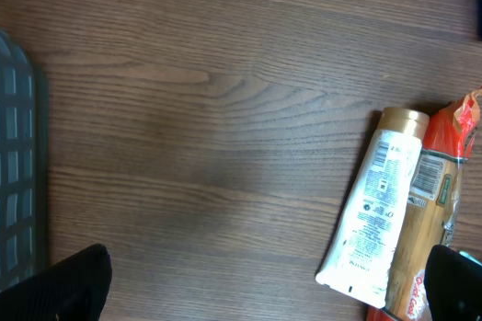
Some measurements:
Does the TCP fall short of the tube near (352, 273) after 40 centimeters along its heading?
Nope
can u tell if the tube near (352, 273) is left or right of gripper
right
